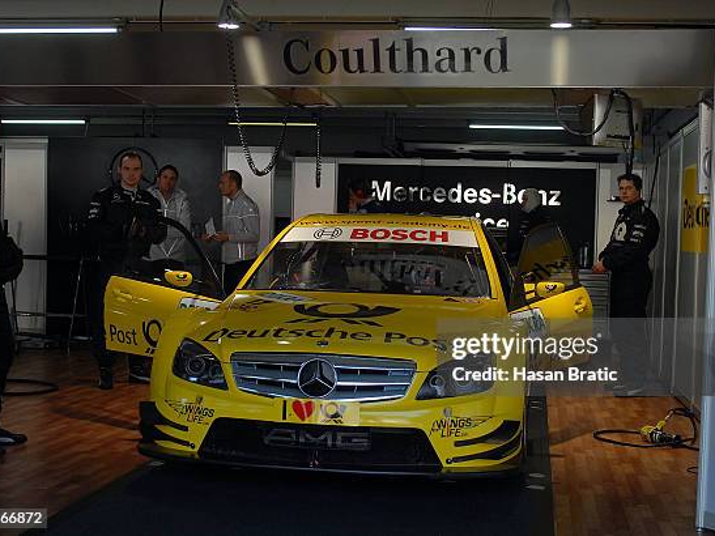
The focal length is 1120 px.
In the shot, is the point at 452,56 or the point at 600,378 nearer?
the point at 452,56

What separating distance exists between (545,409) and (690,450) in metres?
1.44

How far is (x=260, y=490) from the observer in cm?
515

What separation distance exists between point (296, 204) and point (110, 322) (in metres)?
6.13

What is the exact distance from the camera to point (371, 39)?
23.2 feet

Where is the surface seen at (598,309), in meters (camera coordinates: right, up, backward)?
(2.61, -0.45, -12.16)

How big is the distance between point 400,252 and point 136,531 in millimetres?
2474

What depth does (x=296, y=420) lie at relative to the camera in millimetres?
4822

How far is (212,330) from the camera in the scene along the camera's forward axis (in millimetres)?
5262

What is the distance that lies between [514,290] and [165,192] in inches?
201

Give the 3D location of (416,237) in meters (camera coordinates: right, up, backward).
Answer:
(0.34, 0.18, -6.45)

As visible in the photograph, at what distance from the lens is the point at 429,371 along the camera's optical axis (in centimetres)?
489

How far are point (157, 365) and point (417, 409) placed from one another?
1289 millimetres

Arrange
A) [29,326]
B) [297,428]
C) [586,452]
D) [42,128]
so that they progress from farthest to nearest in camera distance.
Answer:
[42,128]
[29,326]
[586,452]
[297,428]

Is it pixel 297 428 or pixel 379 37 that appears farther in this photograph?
pixel 379 37

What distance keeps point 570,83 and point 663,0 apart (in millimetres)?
4252

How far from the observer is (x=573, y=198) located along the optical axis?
12.7 m

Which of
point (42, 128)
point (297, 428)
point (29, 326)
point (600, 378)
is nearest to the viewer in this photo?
point (297, 428)

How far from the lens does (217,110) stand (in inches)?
836

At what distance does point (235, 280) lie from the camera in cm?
1048

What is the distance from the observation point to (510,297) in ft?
19.9

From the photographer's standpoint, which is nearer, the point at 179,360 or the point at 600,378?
the point at 179,360

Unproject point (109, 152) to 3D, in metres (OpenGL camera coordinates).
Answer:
(-2.74, 1.28, -12.39)
